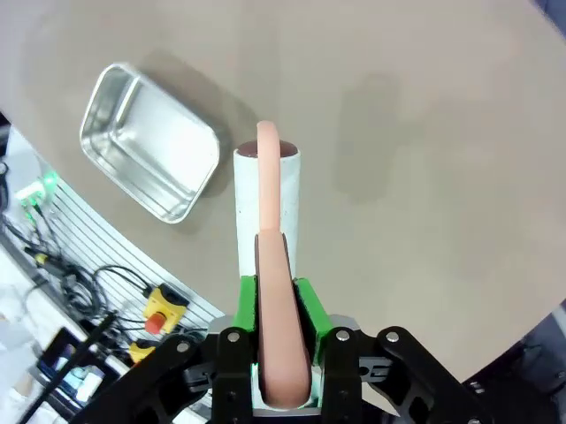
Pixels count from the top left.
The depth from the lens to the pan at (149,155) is 0.393 meters.
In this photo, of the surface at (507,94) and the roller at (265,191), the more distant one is the surface at (507,94).
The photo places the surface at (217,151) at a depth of 0.343 meters.
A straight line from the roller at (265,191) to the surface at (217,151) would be 0.192 meters long.
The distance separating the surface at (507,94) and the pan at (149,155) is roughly 0.443 meters.
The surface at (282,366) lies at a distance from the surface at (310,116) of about 0.285 meters.
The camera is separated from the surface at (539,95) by 0.260 meters.
